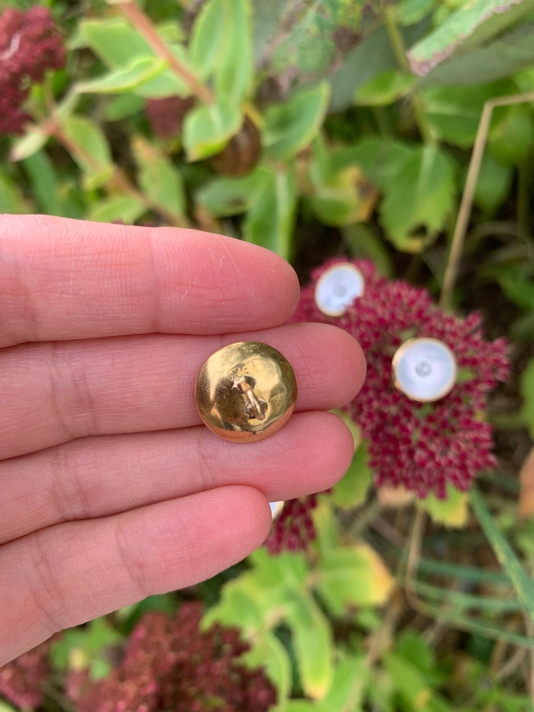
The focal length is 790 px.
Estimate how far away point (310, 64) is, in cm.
24.2
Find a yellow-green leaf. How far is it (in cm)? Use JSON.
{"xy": [311, 643], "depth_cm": 27.0}
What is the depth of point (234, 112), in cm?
25.2
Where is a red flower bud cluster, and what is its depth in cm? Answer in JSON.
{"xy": [403, 419], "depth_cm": 21.3}
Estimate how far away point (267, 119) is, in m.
0.280
